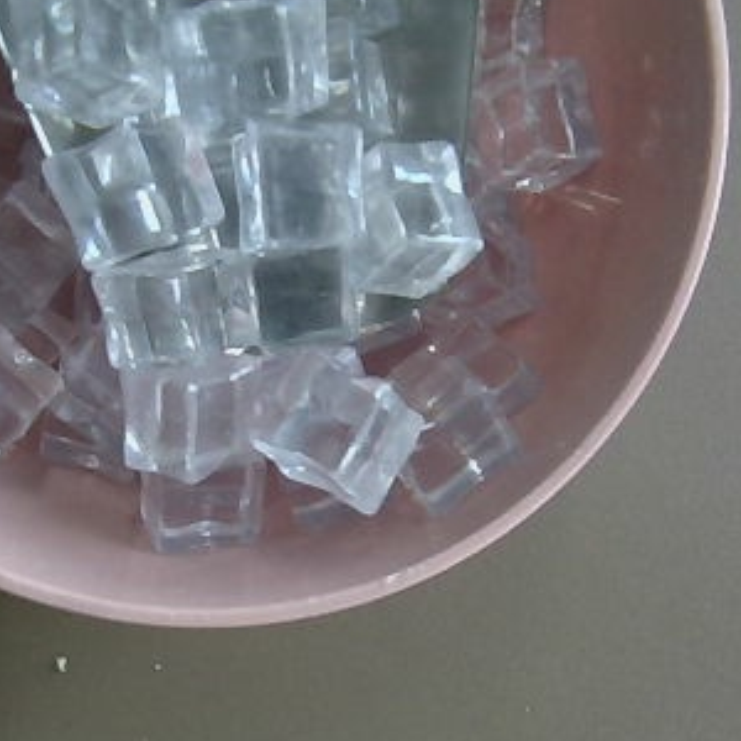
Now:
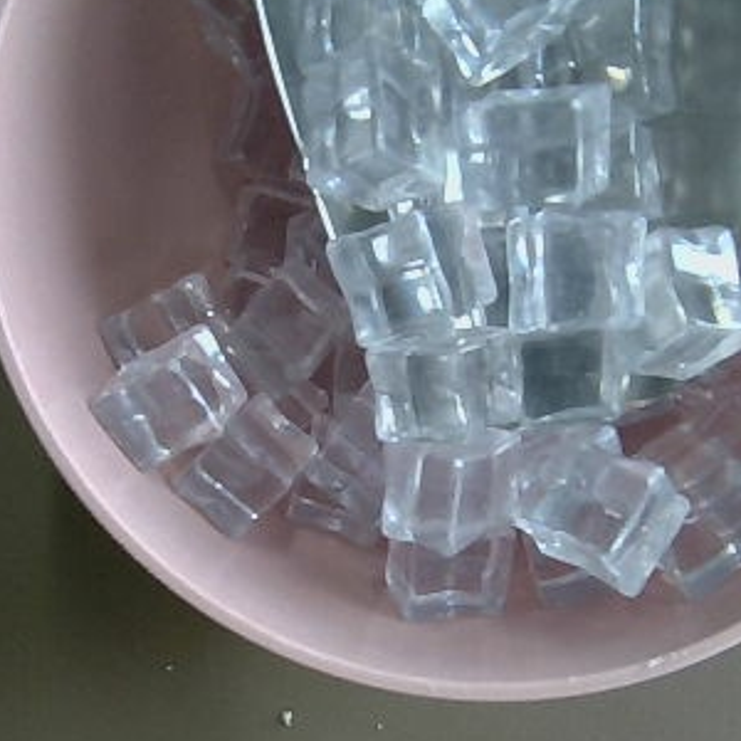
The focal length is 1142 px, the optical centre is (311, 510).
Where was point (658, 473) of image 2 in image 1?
[384, 388]
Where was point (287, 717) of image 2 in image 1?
[61, 663]
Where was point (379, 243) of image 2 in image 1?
[101, 161]
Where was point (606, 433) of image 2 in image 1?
[346, 354]
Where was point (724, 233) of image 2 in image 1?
[448, 147]
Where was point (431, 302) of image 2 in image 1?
[155, 222]
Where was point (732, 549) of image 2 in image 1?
[474, 464]
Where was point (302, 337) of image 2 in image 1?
[43, 267]
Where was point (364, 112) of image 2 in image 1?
[67, 20]
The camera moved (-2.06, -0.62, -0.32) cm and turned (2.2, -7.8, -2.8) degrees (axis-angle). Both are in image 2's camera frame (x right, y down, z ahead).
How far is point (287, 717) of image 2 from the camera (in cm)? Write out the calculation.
Same point in image 1: (61, 663)
Lens distortion: small
Corrected for the turn = (61, 663) rotated by (-2.2, 7.8, 2.8) degrees = (211, 696)
Disparity in x = 211 - 287 = -76 px
Pixels from centre = 211 - 311 = -100 px
Depth = (focal length * move right - pixels from centre * move ahead) / disparity = (1142 * (-2.06) - (-100) * (-0.32)) / (-76) = (-2352.52 - 32) / (-76) = -2384.52 / (-76) = 31.4 cm
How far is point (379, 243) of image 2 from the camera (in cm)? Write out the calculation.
Same point in image 1: (101, 161)
Lens distortion: small
Corrected for the turn = (101, 161) rotated by (-2.2, 7.8, 2.8) degrees = (276, 207)
Disparity in x = 276 - 379 = -103 px
Pixels from centre = 276 - 311 = -35 px
Depth = (focal length * move right - pixels from centre * move ahead) / disparity = (1142 * (-2.06) - (-35) * (-0.32)) / (-103) = (-2352.52 - 11.2) / (-103) = -2363.72 / (-103) = 22.9 cm
